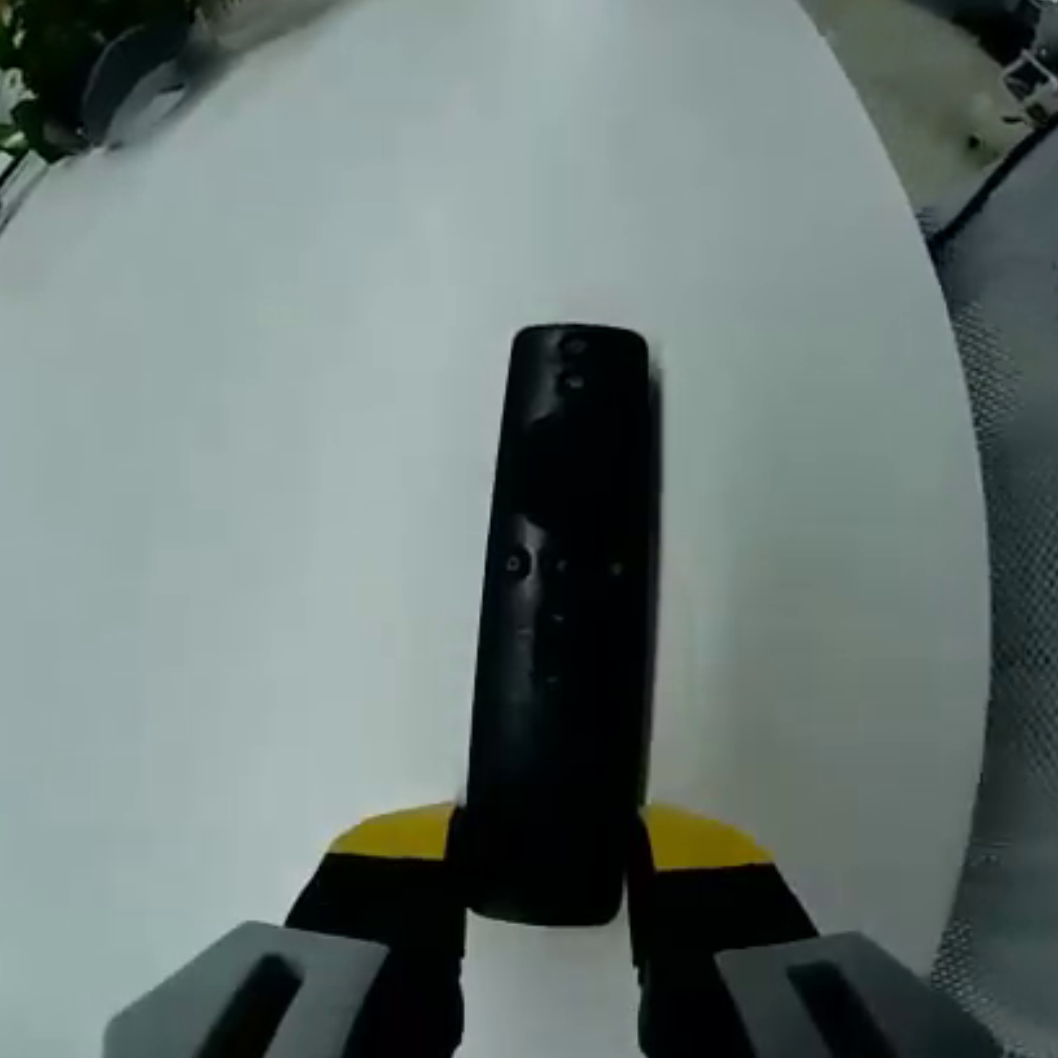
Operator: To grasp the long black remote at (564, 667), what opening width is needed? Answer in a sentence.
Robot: The long black remote at (564, 667) has a width of 4 centimeters.
